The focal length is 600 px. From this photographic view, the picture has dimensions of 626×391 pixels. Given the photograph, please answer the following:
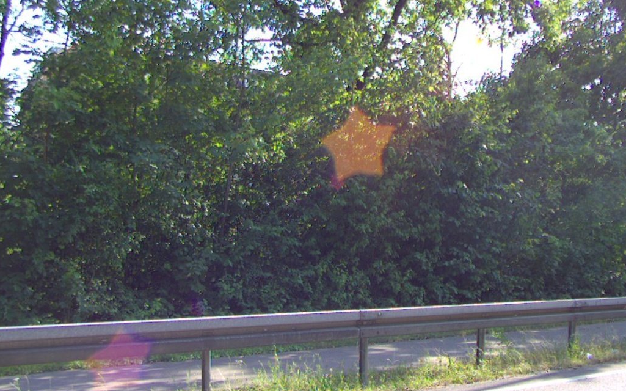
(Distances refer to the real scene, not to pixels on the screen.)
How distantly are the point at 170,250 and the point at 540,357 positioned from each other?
5993 mm

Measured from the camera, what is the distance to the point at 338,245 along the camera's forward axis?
455 inches

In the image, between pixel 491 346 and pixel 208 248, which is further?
pixel 208 248

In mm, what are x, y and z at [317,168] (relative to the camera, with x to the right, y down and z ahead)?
(76, -493, 11538)

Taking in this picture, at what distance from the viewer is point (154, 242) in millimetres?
10559

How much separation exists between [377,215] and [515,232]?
13.8 ft

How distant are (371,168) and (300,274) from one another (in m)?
2.32

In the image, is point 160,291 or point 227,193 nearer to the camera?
point 160,291

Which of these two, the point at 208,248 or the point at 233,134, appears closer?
the point at 208,248

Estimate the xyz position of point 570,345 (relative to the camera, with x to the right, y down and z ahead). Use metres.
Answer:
(3.80, 2.14, 9.09)

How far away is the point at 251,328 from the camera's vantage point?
6.01 metres

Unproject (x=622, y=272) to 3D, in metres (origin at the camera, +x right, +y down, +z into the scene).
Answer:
(7.56, 1.84, 15.28)

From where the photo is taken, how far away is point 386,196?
11178 mm

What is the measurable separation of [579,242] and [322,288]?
27.4ft

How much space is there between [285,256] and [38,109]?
4.85 meters

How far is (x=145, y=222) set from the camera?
897 centimetres

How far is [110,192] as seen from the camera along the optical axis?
8458mm

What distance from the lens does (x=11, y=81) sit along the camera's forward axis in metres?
8.30

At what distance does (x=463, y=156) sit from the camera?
13.7 metres

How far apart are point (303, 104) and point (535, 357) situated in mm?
4993

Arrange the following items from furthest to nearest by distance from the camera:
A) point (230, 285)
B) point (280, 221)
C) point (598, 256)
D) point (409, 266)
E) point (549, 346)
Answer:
point (598, 256), point (409, 266), point (280, 221), point (230, 285), point (549, 346)

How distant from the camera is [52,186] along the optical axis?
8.75 meters

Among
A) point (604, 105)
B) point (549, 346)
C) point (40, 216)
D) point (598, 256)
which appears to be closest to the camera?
point (40, 216)
